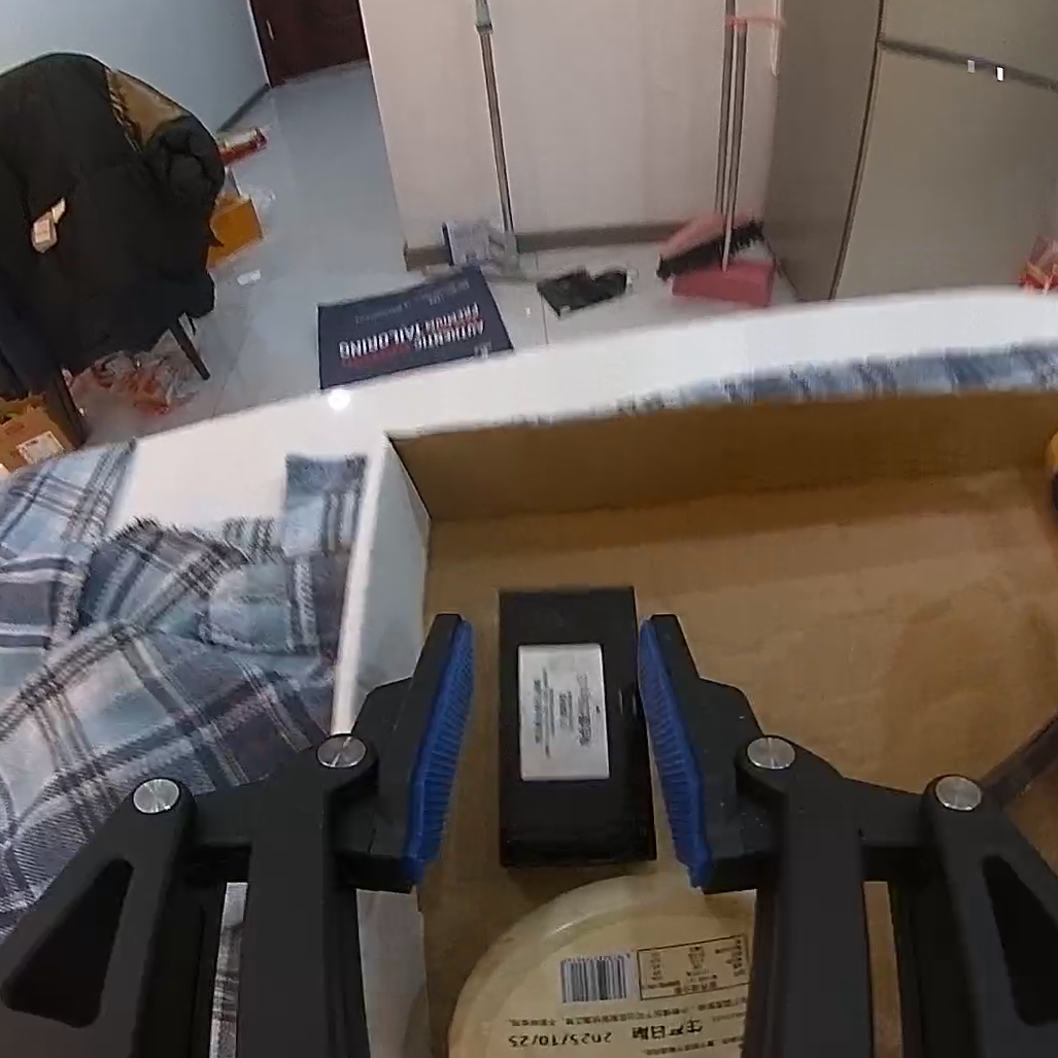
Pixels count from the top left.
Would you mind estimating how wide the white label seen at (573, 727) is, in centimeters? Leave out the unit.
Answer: 1.9
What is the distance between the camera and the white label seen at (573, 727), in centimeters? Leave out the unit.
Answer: 13.0
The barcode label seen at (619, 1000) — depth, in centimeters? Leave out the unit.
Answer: 7.3
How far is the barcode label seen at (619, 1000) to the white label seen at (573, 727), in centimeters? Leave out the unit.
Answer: 6.4
